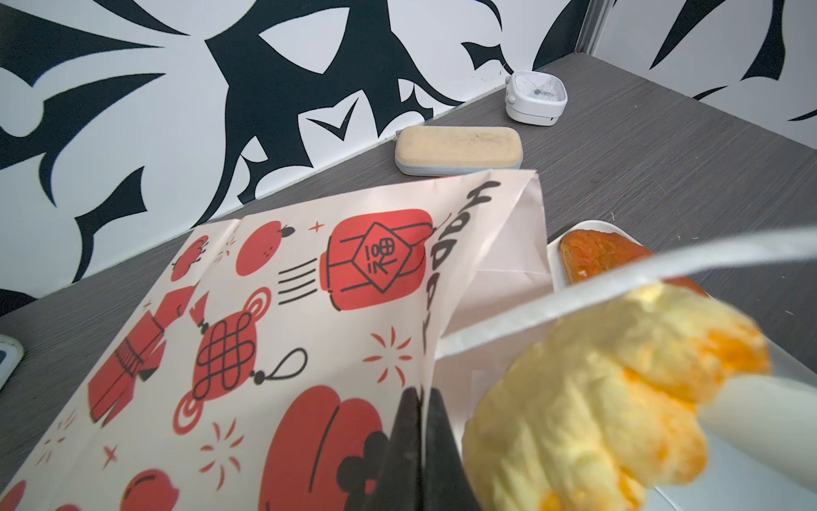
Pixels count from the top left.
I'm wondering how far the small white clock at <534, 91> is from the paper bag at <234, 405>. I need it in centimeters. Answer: 53 cm.
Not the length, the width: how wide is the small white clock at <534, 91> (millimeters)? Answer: 97 mm.
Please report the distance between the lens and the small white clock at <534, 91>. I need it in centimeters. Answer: 47 cm.
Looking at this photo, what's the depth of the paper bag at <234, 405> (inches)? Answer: 5 in.
